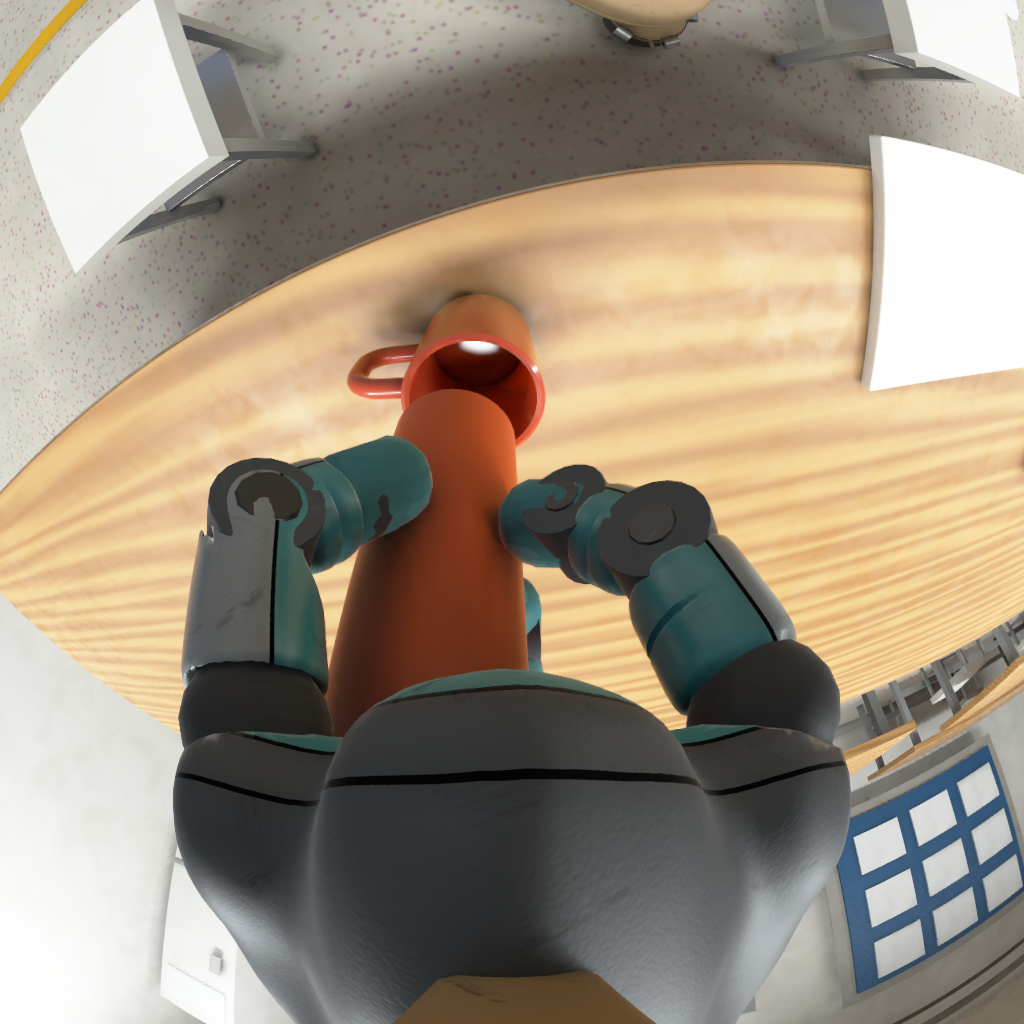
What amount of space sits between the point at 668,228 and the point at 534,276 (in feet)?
0.286

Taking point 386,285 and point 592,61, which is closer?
point 386,285

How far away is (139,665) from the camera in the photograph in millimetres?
601

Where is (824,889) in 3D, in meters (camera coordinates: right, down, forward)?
(3.144, 3.798, 2.621)

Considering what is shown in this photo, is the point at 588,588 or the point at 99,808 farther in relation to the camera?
the point at 99,808

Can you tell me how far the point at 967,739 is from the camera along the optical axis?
2894 millimetres

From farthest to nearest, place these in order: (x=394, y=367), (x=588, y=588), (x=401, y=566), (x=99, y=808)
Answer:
(x=99, y=808)
(x=588, y=588)
(x=394, y=367)
(x=401, y=566)

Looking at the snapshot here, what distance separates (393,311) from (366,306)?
0.058ft

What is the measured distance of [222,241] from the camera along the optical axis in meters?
0.825

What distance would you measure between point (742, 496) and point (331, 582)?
399 millimetres

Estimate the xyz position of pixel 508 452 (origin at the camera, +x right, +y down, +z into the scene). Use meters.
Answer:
(-0.001, -0.020, 0.152)

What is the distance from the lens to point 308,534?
74 millimetres

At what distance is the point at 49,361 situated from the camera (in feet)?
3.033

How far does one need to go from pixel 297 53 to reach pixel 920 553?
148.0cm

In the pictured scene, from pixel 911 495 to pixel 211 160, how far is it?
0.983m

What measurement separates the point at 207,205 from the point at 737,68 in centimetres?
125.8

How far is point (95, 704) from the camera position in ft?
7.057

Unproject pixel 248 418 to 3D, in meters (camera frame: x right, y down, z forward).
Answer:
(-0.199, -0.071, 0.298)

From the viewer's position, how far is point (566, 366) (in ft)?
0.934

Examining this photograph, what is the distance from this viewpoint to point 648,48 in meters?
0.572

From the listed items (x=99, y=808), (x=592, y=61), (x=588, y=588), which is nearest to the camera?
(x=588, y=588)

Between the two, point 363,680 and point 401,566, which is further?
point 401,566

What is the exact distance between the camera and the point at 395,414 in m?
0.305
